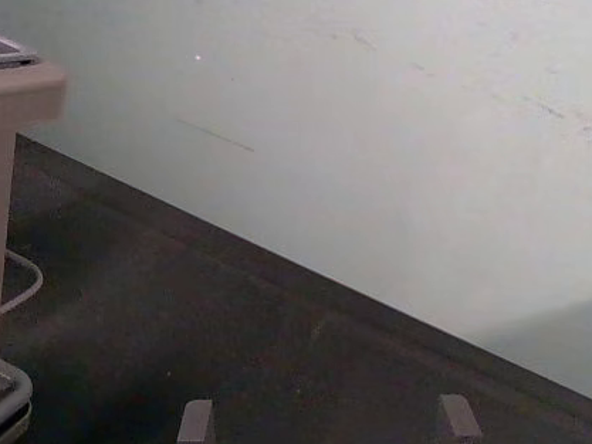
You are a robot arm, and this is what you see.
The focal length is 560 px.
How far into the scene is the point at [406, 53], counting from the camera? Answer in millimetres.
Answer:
641 mm
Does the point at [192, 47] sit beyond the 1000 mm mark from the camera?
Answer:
No
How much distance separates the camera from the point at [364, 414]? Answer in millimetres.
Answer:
330 mm
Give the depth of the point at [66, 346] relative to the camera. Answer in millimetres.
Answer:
308 mm
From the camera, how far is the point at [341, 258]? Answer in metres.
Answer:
0.771 m
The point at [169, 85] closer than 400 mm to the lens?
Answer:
No
